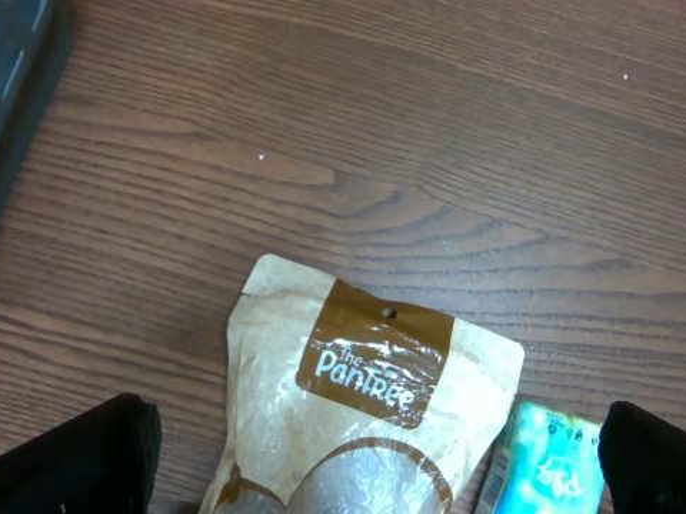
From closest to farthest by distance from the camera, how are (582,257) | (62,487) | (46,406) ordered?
(62,487), (46,406), (582,257)

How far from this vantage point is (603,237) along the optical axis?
27.2 centimetres

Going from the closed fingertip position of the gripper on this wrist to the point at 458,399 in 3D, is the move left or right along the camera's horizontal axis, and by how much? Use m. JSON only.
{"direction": "right", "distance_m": 0.053}

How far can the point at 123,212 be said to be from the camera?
0.27 m

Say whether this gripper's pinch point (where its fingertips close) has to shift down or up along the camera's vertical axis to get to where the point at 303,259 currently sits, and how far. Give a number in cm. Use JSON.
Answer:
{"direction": "up", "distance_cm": 3.3}

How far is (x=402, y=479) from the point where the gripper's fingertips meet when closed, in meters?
0.15

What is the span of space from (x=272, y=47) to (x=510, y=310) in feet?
0.70

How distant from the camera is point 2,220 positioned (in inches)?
10.38

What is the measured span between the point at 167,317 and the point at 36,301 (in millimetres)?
69

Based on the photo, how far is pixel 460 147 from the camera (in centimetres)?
27.8

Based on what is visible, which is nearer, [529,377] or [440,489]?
[440,489]

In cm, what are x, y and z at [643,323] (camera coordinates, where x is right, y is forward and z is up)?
(18.0, 26.4, -4.0)

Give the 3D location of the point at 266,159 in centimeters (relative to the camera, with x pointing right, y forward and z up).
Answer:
(-4.4, 27.4, 5.7)

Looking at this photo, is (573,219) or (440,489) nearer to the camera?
(440,489)

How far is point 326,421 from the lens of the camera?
22.3 centimetres

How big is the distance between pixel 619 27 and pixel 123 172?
327 mm

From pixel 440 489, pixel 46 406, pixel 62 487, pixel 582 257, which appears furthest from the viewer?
pixel 582 257

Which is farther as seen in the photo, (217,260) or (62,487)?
(217,260)

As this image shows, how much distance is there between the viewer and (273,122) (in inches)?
10.93

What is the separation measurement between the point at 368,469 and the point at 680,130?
28.5cm

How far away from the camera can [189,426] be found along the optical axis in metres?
0.25

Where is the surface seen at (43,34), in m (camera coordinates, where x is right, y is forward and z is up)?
(-0.148, 0.240, 0.111)

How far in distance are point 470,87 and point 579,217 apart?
10.5cm

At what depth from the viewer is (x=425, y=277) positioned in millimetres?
265

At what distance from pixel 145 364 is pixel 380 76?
0.703 ft

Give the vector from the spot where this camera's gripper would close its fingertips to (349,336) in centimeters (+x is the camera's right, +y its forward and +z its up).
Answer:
(-0.2, 13.7, -0.5)

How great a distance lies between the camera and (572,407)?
25.5cm
